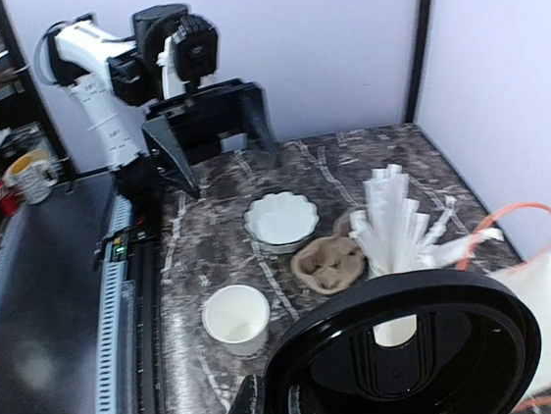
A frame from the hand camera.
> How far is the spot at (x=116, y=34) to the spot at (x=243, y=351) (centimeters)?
71.3 centimeters
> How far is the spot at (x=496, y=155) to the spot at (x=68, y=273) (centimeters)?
96.7 centimeters
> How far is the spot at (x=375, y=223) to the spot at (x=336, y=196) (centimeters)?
30.4 centimeters
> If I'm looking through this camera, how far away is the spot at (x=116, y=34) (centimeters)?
64.7 centimeters
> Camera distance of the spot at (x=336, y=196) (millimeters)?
724 millimeters
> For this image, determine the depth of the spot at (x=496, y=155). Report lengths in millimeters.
623 millimeters
